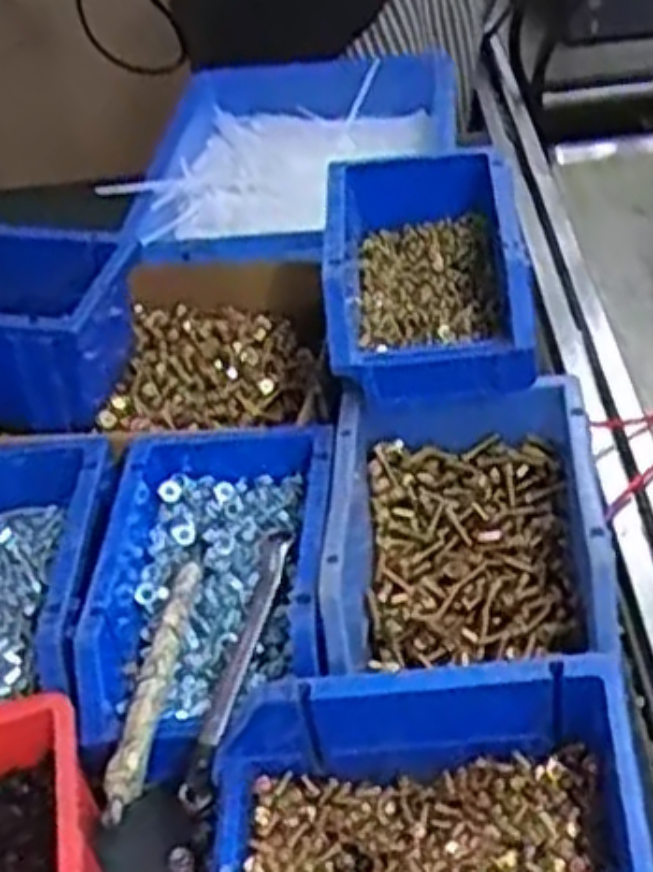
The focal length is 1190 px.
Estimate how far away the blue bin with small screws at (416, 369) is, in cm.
63.5
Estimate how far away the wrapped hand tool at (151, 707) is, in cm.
49.8
